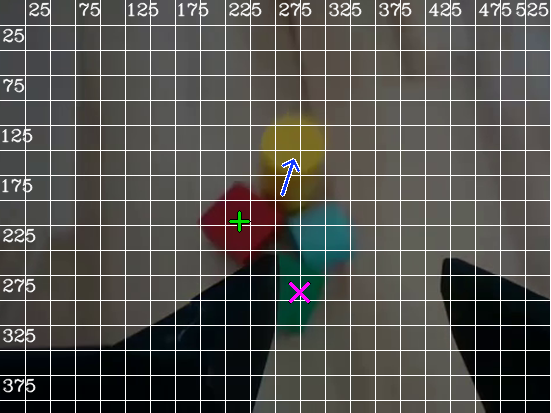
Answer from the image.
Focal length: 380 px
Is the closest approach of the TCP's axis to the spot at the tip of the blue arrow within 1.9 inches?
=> yes
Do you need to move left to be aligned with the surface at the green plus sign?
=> yes
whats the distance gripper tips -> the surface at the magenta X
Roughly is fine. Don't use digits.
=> three inches
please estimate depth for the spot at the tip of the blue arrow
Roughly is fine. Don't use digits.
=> seven inches
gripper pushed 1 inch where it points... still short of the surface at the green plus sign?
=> yes
